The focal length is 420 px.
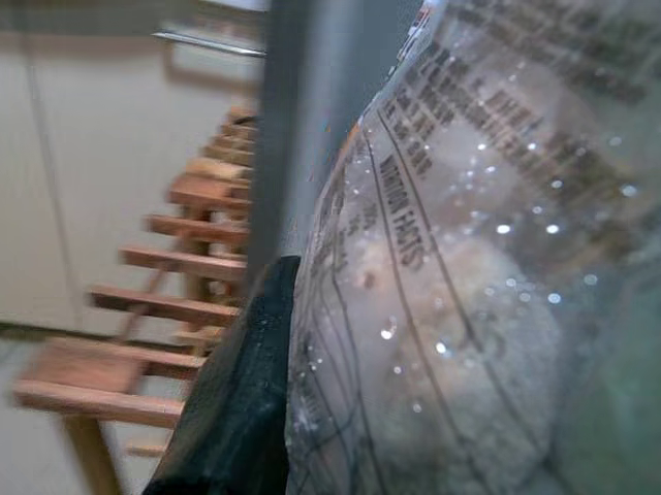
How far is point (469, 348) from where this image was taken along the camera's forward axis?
5.7 cm

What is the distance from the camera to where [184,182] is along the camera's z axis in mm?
399

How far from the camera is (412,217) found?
64 millimetres

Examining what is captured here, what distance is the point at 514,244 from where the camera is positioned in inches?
2.28

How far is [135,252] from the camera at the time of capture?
1.005ft

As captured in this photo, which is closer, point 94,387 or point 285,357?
point 285,357

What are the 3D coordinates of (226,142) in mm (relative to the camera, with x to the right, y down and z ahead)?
(-125, -120, 503)

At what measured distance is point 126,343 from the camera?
0.765 feet

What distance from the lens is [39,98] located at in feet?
2.07

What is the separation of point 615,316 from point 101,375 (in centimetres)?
22.4

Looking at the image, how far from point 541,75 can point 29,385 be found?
240 mm

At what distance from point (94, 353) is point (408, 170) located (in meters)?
0.22

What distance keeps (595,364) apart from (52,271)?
945mm

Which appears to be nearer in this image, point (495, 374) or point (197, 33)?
point (495, 374)

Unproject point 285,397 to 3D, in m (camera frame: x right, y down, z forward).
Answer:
(-0.006, 0.022, 0.061)

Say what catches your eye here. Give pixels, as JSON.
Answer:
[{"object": "bag", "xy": [445, 258]}]

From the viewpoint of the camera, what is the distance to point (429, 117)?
2.61 inches

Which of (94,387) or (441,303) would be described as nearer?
(441,303)
